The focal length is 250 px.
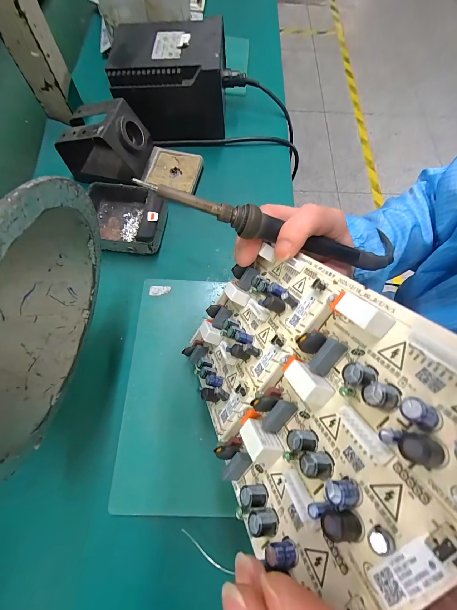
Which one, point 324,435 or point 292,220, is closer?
point 324,435

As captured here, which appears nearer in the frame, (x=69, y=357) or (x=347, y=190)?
(x=69, y=357)

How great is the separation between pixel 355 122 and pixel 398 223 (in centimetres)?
164.8

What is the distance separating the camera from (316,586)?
100mm

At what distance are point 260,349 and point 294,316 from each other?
0.034m

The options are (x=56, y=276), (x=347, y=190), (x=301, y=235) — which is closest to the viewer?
(x=301, y=235)

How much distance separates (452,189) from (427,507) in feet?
1.029

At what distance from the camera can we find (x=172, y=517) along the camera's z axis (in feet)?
0.710

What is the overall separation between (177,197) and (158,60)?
265mm

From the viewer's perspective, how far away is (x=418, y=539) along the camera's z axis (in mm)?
83

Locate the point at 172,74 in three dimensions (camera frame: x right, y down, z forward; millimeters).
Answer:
(-66, -271, 301)

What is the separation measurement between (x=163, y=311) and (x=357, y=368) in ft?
0.696

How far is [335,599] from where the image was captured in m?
0.094

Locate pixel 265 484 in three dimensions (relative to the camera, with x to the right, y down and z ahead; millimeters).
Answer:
(20, 95, 135)

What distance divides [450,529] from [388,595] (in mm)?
31

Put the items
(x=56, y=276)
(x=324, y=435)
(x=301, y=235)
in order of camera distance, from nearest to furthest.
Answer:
(x=324, y=435) < (x=301, y=235) < (x=56, y=276)

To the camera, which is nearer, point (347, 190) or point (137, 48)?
point (137, 48)

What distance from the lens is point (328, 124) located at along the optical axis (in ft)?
4.732

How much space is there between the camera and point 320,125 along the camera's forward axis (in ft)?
4.723

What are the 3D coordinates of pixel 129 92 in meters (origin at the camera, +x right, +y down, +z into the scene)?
(-0.123, -0.265, 0.319)

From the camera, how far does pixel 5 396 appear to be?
181 mm

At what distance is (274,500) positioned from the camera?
128 millimetres

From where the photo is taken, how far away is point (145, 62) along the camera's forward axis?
0.302 meters
